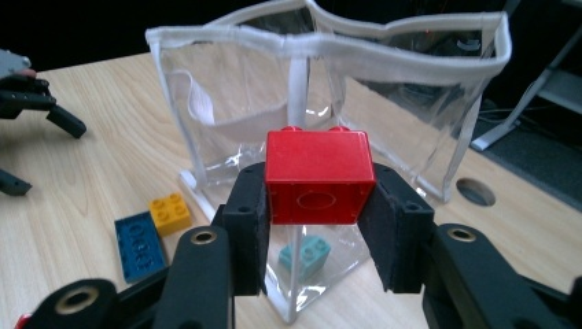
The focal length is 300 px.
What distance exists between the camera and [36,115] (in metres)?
0.39

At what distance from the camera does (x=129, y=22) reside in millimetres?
1205

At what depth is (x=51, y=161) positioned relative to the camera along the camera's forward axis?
0.34m

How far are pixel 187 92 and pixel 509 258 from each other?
0.36 meters

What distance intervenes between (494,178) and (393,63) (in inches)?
13.53

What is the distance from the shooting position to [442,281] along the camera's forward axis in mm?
66

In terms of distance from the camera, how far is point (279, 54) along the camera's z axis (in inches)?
6.32

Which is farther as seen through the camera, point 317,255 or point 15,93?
point 15,93

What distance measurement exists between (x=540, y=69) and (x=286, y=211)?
2.16m

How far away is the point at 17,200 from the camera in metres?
0.29

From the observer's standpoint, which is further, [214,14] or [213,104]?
[214,14]

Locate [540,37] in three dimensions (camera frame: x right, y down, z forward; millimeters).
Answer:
(1348, -691, 1596)

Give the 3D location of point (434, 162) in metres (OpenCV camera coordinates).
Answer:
(0.196, -0.004, 0.403)

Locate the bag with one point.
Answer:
(383,82)

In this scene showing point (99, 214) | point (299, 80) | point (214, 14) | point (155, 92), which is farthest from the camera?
point (214, 14)

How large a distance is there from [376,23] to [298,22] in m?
1.41

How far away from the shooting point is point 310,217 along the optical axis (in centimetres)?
10.4

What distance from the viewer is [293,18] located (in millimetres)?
317

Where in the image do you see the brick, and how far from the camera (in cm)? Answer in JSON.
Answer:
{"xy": [319, 177], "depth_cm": 9.0}
